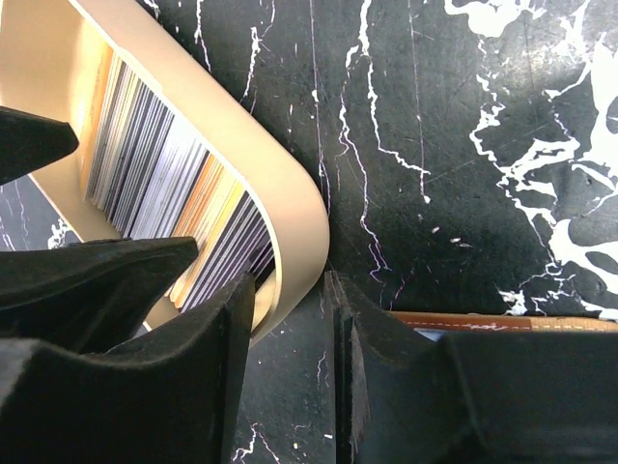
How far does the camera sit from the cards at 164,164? 7.1 inches.
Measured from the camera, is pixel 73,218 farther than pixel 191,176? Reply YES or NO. YES.
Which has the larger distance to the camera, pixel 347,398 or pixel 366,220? Pixel 366,220.
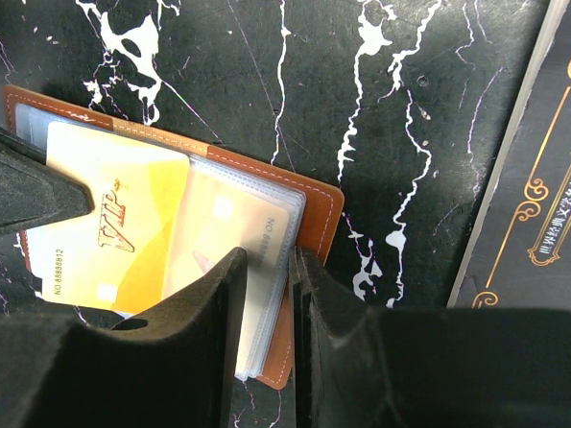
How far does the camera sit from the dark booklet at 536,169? 4.1 inches.
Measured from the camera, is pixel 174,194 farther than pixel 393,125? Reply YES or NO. YES.
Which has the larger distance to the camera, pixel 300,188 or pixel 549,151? Pixel 300,188.
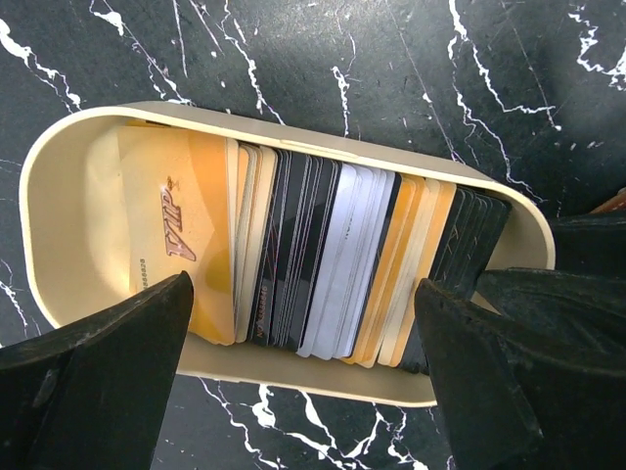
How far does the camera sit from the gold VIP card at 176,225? 5.7 inches.
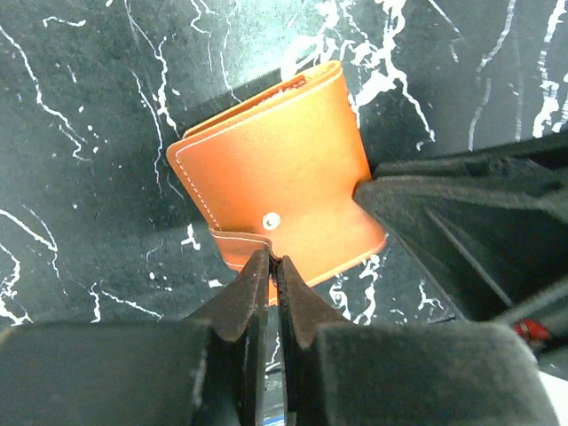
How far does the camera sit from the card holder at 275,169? 5.9 inches.
